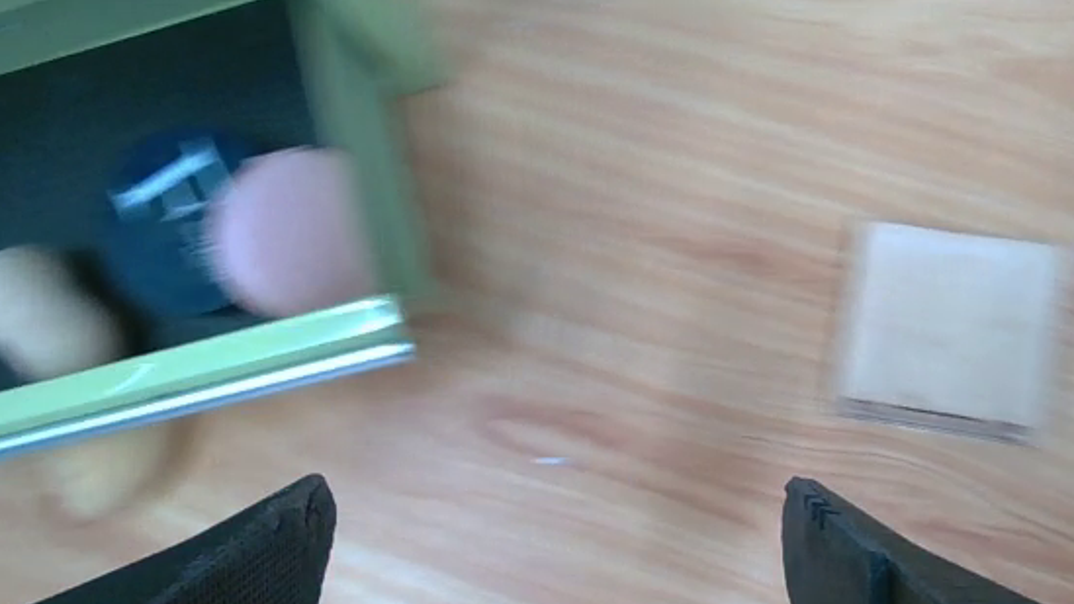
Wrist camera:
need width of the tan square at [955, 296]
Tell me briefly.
Just about 7 centimeters.
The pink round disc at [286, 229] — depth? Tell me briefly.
About 26 centimeters from the camera.
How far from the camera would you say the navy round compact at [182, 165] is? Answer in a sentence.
The navy round compact at [182, 165] sits about 28 centimeters away.
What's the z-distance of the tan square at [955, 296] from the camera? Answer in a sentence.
I'd say 28 centimeters.
